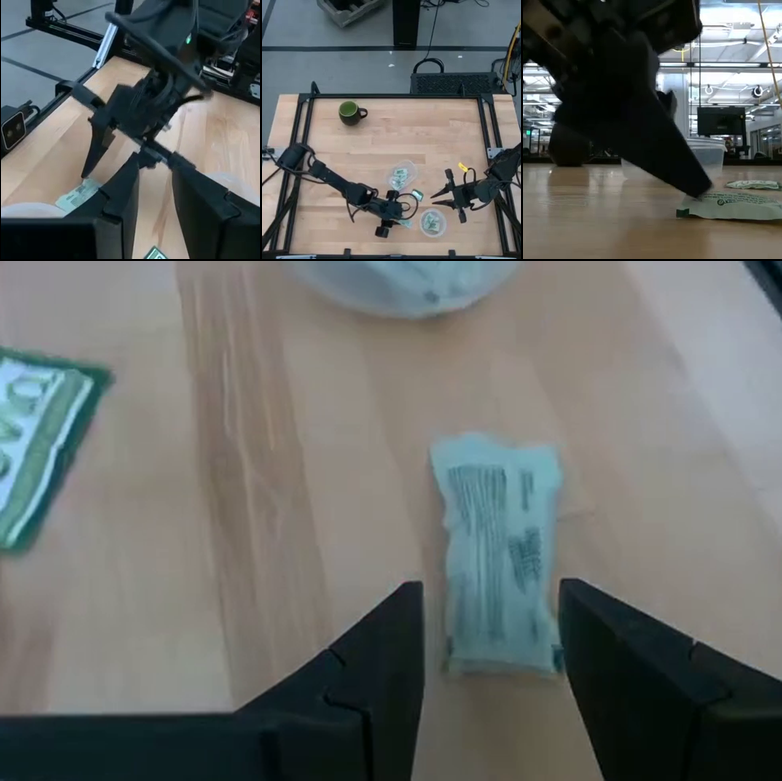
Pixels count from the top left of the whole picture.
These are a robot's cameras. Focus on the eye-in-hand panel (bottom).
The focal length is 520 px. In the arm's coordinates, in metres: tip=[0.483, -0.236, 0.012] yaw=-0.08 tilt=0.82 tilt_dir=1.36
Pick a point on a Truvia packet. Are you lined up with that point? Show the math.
Truvia packet: at (7, 454)
Going straight down, the gripper lands at: (482, 603)
Offset right in the image ~ -0.111 m
Offset up in the image ~ 0.033 m
Image right, in the arm's axes = (cos(yaw), sin(yaw)) = (cos(-0.08), sin(-0.08)) = (0.997, -0.080)
Image up, in the arm's axes = (-sin(yaw), cos(yaw)) = (0.080, 0.997)
Move = offset right * image right + offset up * image up = -0.111 * (0.997, -0.080) + 0.033 * (0.080, 0.997) = (-0.108, 0.042) m
Goal = tip + move = (0.483, -0.236) + (-0.108, 0.042) = (0.375, -0.194) m
Length of the move = sqrt((-0.108)**2 + 0.042**2) = 0.116 m
Lined up (within 0.02 m)? 0.116 >= 0.02, so no
